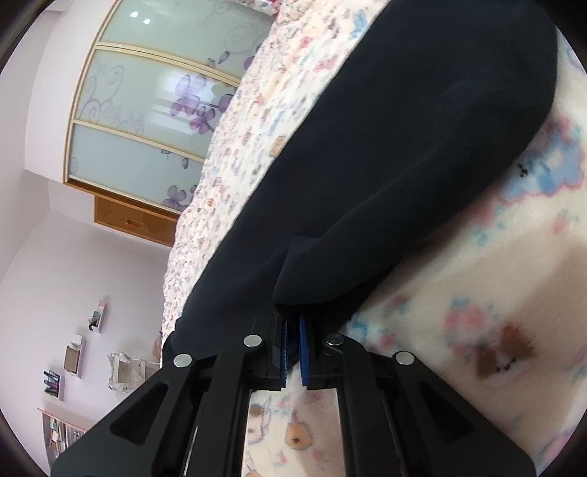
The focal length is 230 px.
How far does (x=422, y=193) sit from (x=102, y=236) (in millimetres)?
4166

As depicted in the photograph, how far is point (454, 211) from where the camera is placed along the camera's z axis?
65mm

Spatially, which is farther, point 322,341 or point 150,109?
point 150,109

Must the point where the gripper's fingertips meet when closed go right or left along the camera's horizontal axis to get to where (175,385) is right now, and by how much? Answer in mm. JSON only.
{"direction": "left", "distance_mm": 37}

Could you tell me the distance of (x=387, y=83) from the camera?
10.2cm

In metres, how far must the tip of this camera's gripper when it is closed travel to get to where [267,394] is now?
0.076

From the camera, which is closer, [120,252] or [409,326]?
[409,326]

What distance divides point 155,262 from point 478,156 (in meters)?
3.846

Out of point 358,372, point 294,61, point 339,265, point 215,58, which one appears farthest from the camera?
point 215,58

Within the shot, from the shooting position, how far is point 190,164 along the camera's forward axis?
84.43 inches

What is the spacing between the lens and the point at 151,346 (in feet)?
7.100

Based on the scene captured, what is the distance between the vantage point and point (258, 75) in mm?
661

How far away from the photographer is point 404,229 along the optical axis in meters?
0.074

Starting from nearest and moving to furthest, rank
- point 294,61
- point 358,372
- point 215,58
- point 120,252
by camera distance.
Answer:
1. point 358,372
2. point 294,61
3. point 215,58
4. point 120,252

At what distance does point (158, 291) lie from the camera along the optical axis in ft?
9.192

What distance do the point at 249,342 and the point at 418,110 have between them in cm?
12.8

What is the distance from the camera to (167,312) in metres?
0.920

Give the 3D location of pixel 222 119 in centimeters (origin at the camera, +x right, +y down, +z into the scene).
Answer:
(-39.4, -66.7, 108.6)

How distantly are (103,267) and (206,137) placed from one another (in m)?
2.419

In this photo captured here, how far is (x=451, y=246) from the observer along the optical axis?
2.65 inches

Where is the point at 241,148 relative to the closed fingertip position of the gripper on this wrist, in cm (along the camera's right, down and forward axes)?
(-11.0, -22.5, 30.4)

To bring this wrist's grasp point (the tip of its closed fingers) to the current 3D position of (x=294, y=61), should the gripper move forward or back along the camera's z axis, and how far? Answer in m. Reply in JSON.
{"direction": "forward", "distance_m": 0.190}

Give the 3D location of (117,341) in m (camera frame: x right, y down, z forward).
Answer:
(-2.130, 1.227, 1.902)

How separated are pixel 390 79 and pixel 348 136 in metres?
0.047

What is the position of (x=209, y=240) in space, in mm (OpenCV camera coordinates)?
(-185, 1, 475)

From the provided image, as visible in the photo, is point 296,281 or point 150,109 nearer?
point 296,281

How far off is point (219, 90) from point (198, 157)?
0.734m
